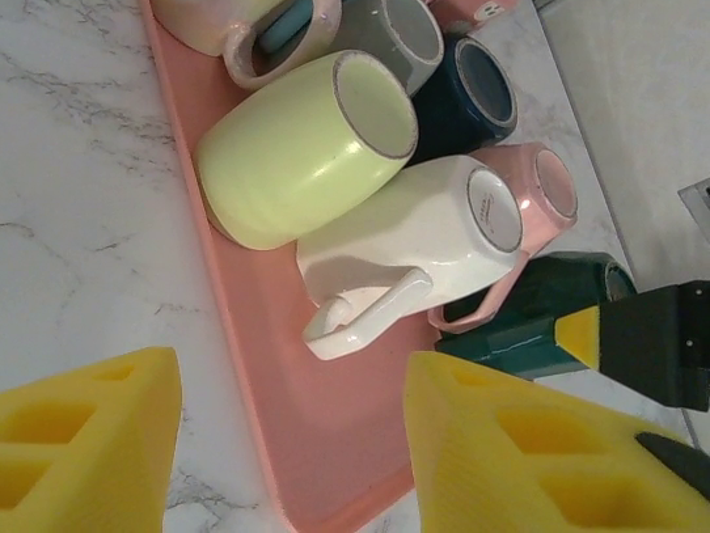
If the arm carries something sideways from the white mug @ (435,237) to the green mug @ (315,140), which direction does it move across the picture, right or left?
left

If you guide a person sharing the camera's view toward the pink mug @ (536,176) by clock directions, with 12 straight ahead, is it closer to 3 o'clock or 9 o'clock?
3 o'clock

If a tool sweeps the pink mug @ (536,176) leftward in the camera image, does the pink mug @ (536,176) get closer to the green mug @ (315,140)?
yes

